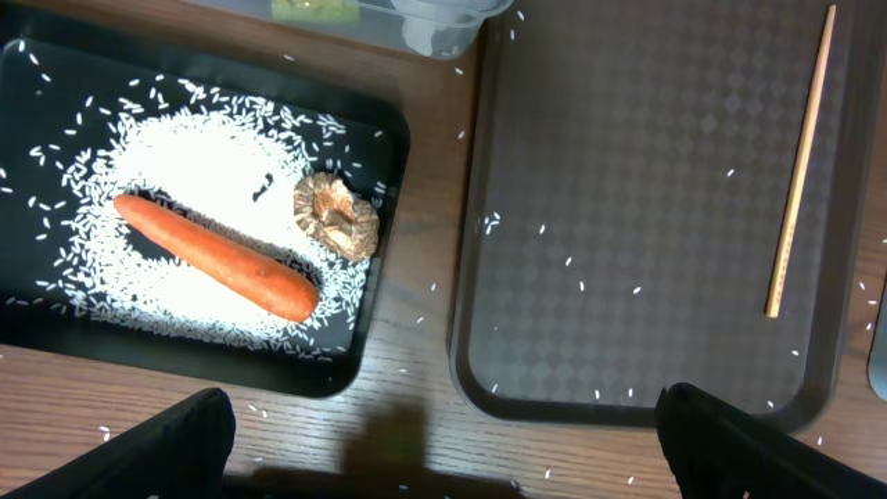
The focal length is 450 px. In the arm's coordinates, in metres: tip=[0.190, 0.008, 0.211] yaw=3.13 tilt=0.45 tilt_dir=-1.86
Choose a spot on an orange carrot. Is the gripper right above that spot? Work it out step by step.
Orange carrot: at (251, 272)
Going straight down, the gripper lands at: (404, 289)
Error right in the image ≈ -0.094 m
Error up in the image ≈ 0.014 m
Image right, in the arm's axes = (cos(yaw), sin(yaw)) = (cos(3.13), sin(3.13)) = (-1.000, 0.012)
Image up, in the arm's axes = (-sin(yaw), cos(yaw)) = (-0.012, -1.000)
Move = error right × image right + error up × image up = -0.094 × (-1.000, 0.012) + 0.014 × (-0.012, -1.000) = (0.094, -0.015) m
Goal = tip + move = (0.190, 0.008) + (0.094, -0.015) = (0.284, -0.007) m
Distance to move = √(0.094² + (-0.015)²) = 0.095 m
Lined up (within 0.02 m)? 0.095 ≥ 0.02, so no
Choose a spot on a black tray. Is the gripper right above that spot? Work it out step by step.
Black tray: at (97, 56)
Going straight down, the gripper lands at: (404, 289)
Error right in the image ≈ -0.194 m
Error up in the image ≈ 0.150 m
Image right, in the arm's axes = (cos(yaw), sin(yaw)) = (cos(3.13), sin(3.13)) = (-1.000, 0.012)
Image up, in the arm's axes = (-sin(yaw), cos(yaw)) = (-0.012, -1.000)
Move = error right × image right + error up × image up = -0.194 × (-1.000, 0.012) + 0.150 × (-0.012, -1.000) = (0.192, -0.152) m
Goal = tip + move = (0.190, 0.008) + (0.192, -0.152) = (0.382, -0.144) m
Distance to move = √(0.192² + (-0.152)²) = 0.245 m
Lined up (within 0.02 m)? 0.245 ≥ 0.02, so no
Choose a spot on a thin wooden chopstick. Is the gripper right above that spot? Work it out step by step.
Thin wooden chopstick: at (808, 130)
Going straight down, the gripper lands at: (404, 289)
Error right in the image ≈ 0.307 m
Error up in the image ≈ 0.120 m
Image right, in the arm's axes = (cos(yaw), sin(yaw)) = (cos(3.13), sin(3.13)) = (-1.000, 0.012)
Image up, in the arm's axes = (-sin(yaw), cos(yaw)) = (-0.012, -1.000)
Move = error right × image right + error up × image up = 0.307 × (-1.000, 0.012) + 0.120 × (-0.012, -1.000) = (-0.308, -0.116) m
Goal = tip + move = (0.190, 0.008) + (-0.308, -0.116) = (-0.118, -0.108) m
Distance to move = √((-0.308)² + (-0.116)²) = 0.329 m
Lined up (within 0.02 m)? 0.329 ≥ 0.02, so no
